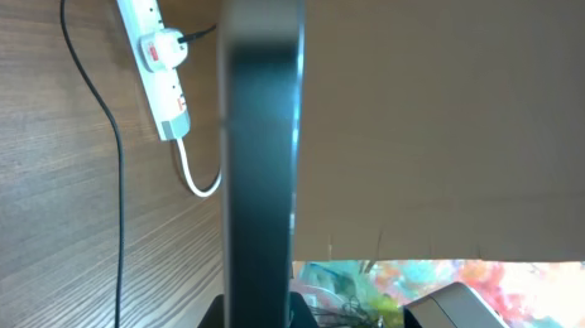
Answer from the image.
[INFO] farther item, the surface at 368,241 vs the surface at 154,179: the surface at 368,241
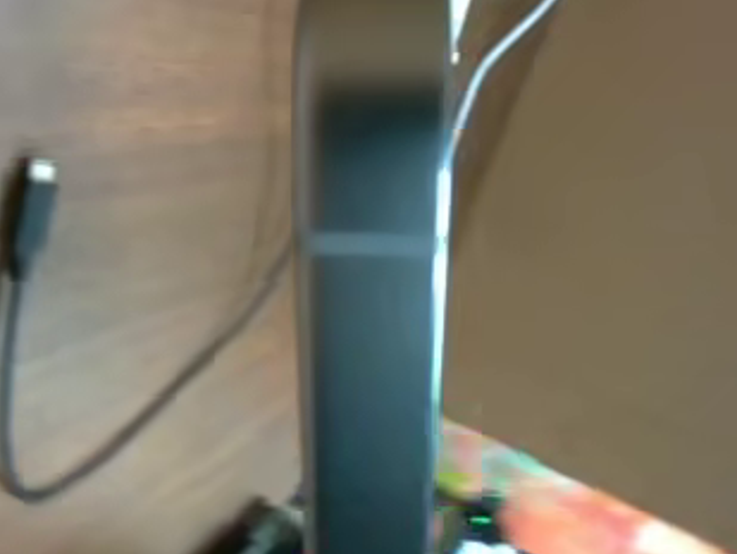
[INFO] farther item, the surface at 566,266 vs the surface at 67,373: the surface at 566,266
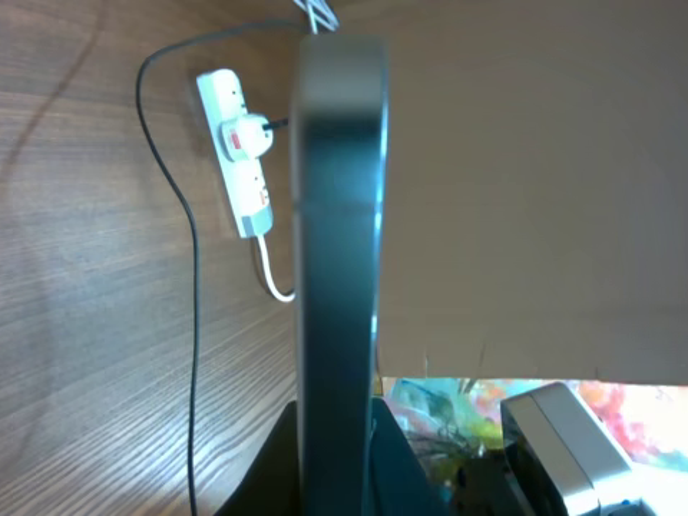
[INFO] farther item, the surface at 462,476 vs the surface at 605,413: the surface at 605,413
